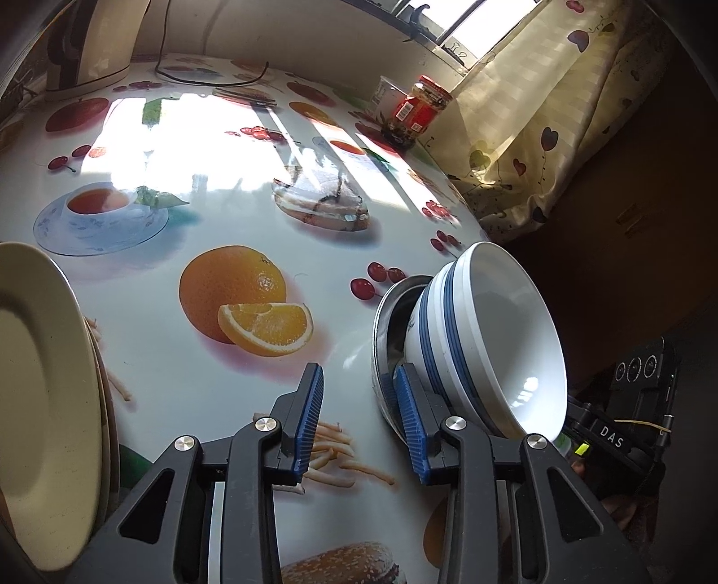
Between the point at (511, 319) and the point at (193, 126), the nearer to the camera turns out to be the point at (511, 319).
Between the point at (217, 112) and the point at (430, 145), the nearer to the camera turns out to be the point at (217, 112).
Between the point at (234, 413) and the point at (540, 261), the nearer to the camera turns out to be the point at (234, 413).
The distance separating the point at (511, 319) and the point at (234, 413) is roughly 17.1 cm.
The distance between the lens and the point at (412, 221) is 29.3 cm.
